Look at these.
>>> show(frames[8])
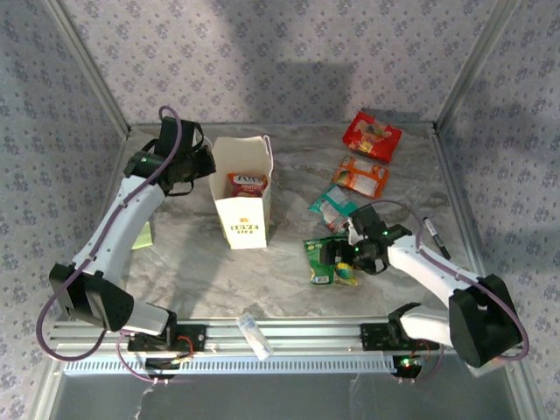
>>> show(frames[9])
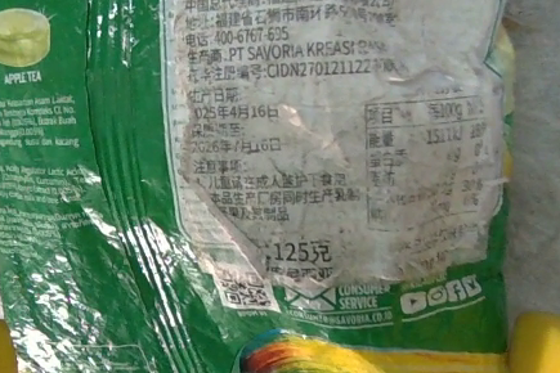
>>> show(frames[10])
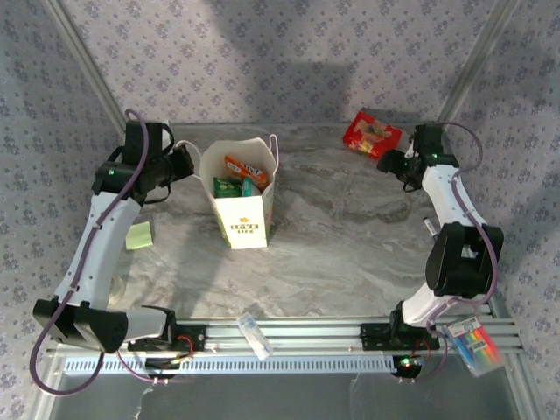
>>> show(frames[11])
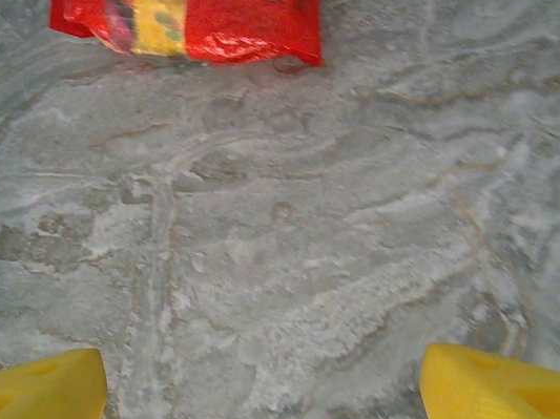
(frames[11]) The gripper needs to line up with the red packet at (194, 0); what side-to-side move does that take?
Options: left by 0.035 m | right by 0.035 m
left by 0.035 m
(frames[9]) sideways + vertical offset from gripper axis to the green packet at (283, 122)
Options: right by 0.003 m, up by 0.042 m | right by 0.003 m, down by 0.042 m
right by 0.003 m, up by 0.042 m
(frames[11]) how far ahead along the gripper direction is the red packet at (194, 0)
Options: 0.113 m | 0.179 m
0.179 m
